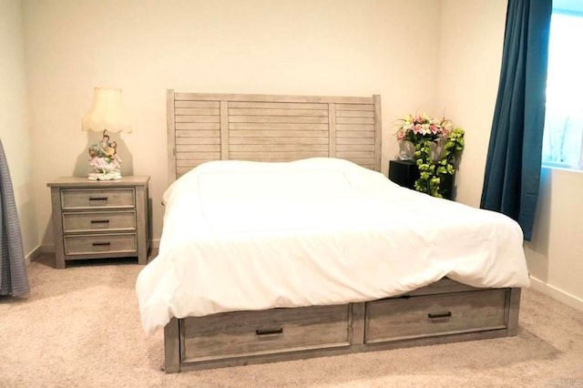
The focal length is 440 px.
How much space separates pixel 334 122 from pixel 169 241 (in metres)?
2.32

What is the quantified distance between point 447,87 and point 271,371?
3.15 metres

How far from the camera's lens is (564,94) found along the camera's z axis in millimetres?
3080

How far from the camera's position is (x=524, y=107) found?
2996mm

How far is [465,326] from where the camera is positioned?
226 centimetres

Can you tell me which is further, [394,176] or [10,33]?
[394,176]

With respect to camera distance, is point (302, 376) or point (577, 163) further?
point (577, 163)

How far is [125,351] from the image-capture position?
6.98ft

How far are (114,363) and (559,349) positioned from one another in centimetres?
218

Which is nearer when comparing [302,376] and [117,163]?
[302,376]

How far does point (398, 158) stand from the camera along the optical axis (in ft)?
13.9

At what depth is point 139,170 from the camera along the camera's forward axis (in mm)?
3812

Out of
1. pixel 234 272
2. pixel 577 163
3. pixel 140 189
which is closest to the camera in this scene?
pixel 234 272

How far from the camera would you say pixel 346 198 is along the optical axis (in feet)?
9.83

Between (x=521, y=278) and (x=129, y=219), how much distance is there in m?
2.73

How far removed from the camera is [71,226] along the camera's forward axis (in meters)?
3.34

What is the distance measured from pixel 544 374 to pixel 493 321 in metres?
0.38

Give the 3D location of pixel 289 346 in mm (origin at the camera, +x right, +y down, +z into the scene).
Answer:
(-11, 714, 2045)

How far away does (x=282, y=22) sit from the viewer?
3848mm

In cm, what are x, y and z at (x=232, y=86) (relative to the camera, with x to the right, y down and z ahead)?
(-51, -95, 383)

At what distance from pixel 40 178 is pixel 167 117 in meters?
1.20

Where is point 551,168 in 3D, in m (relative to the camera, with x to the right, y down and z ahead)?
(1.74, -0.17, 2.93)

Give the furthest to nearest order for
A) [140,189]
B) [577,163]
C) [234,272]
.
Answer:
[140,189] > [577,163] > [234,272]
